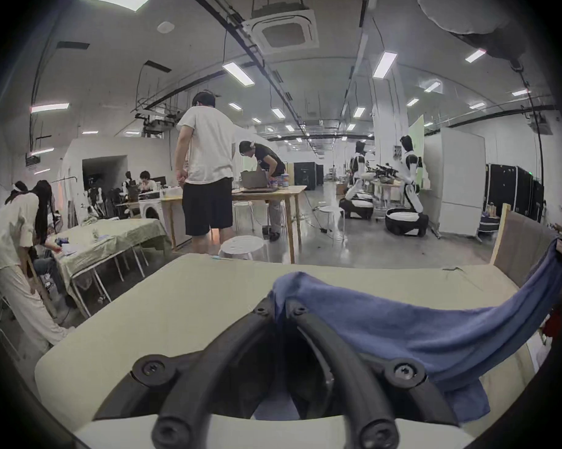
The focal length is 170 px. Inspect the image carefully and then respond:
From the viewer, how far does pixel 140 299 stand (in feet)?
1.756

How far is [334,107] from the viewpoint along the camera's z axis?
21.921ft

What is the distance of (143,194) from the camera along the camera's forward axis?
1.975 m

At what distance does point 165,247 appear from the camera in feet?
5.450

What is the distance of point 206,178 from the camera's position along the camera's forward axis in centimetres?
120.3

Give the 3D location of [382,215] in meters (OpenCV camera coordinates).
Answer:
(2.101, -0.196, 3.234)

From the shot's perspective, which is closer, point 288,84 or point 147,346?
point 147,346

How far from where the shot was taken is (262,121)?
24.385 ft

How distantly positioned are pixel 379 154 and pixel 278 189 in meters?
4.664

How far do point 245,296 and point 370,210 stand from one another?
3.190 metres

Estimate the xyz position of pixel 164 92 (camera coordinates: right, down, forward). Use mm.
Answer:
(-4091, -4701, 4098)

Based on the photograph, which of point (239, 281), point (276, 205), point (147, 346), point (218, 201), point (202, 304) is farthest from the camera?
point (276, 205)

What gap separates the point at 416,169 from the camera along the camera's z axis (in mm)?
1971

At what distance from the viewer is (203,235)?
4.303 feet

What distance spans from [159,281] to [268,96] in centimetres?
744.3

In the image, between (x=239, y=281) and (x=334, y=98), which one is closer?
(x=239, y=281)

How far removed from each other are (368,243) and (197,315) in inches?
86.96

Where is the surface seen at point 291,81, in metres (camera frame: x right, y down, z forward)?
(0.432, -5.570, 5.300)

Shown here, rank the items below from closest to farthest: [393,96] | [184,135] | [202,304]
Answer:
[202,304] → [184,135] → [393,96]

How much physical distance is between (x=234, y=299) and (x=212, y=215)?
0.900 meters

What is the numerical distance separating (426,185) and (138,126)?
8773 mm

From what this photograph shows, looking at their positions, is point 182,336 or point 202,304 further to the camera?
point 202,304

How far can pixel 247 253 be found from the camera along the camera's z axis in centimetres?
106.6
